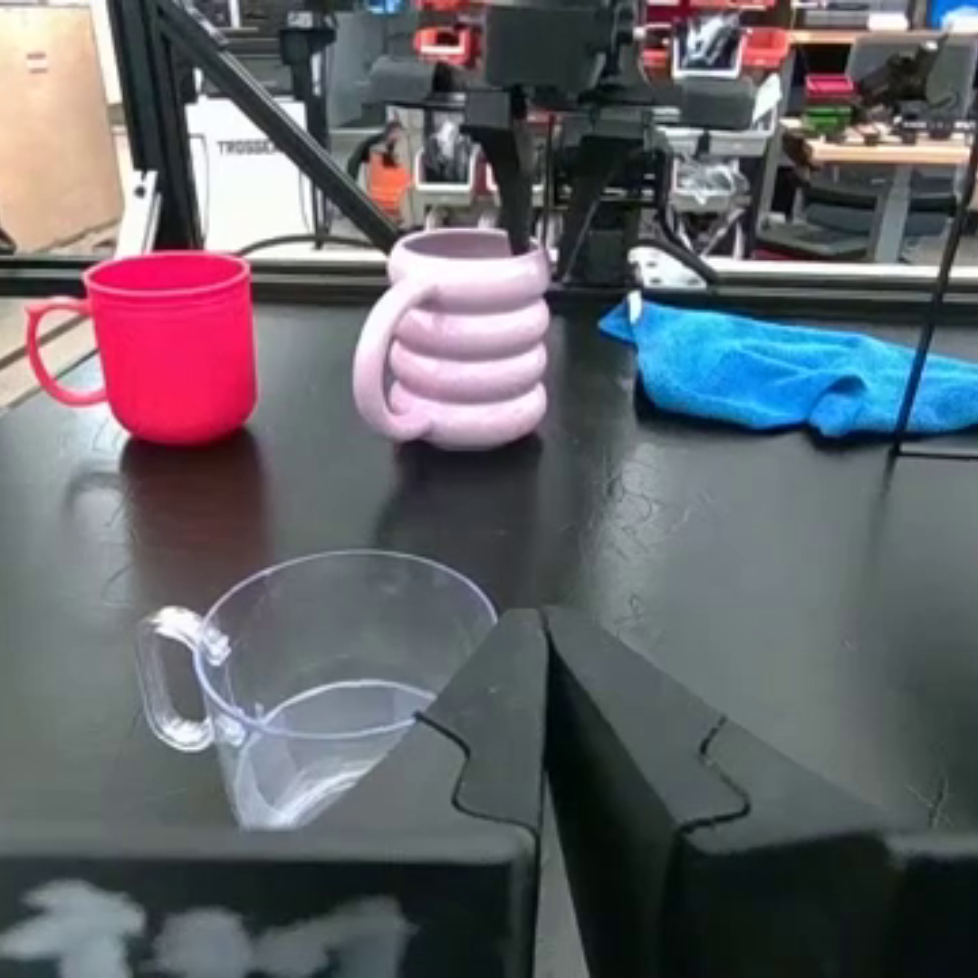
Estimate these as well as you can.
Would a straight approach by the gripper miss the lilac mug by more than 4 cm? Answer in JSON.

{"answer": false}

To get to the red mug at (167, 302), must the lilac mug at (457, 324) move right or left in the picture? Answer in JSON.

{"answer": "left"}

